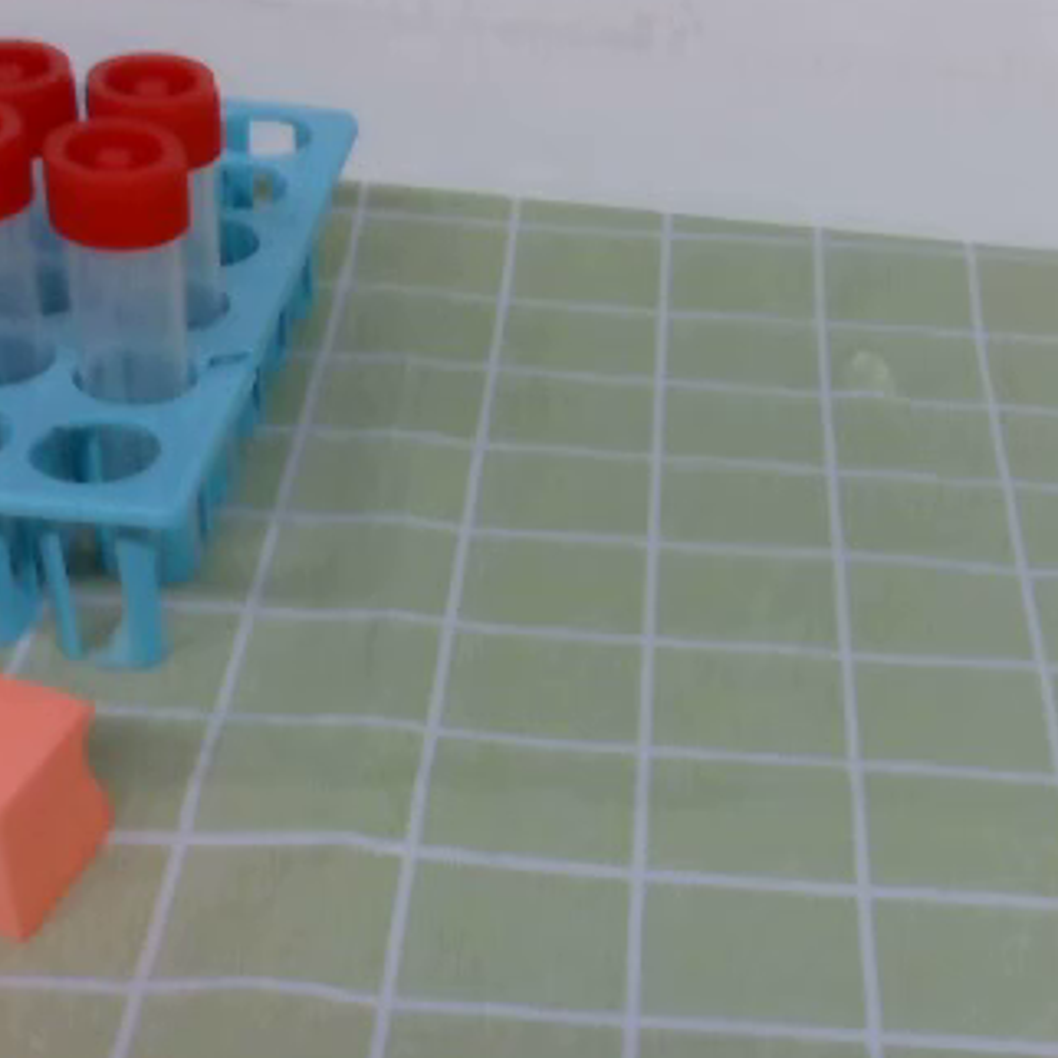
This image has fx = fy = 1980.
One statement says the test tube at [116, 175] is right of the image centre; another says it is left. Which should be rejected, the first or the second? the first
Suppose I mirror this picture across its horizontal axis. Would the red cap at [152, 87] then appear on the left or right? left
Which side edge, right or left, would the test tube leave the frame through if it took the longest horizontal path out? right
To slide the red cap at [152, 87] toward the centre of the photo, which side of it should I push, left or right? left
